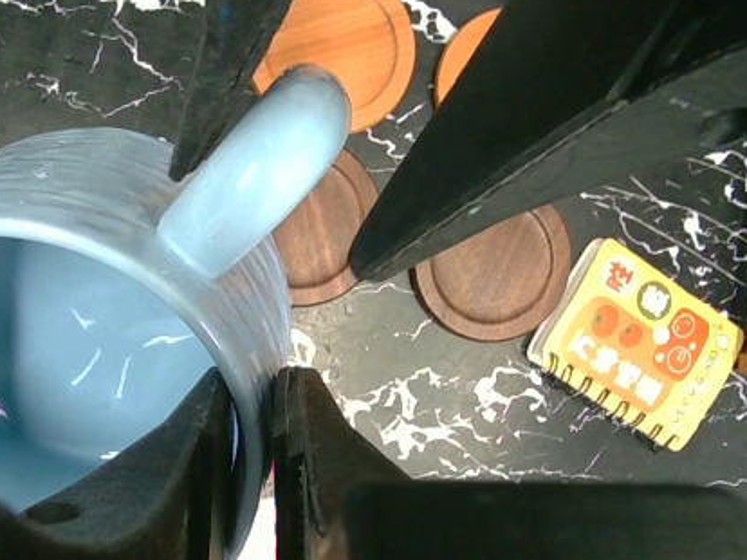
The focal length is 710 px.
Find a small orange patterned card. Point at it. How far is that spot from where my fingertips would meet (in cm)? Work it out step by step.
Where the fingertips would meet: pixel (256, 379), depth: about 14.9 cm
Small orange patterned card: pixel (637, 338), depth: about 38.9 cm
Forward = object depth - fingertip depth = 38.9 - 14.9 = 24.0 cm
Right of the fingertips: about 19.6 cm
Down from the fingertips: about 0.5 cm
Straight-line distance = sqrt(forward^2 + right^2 + down^2) = sqrt(24.0^2 + 19.6^2 + 0.5^2) = 31.0 cm
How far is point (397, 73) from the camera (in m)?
0.37
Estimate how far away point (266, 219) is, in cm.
12.5
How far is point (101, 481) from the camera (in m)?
0.08
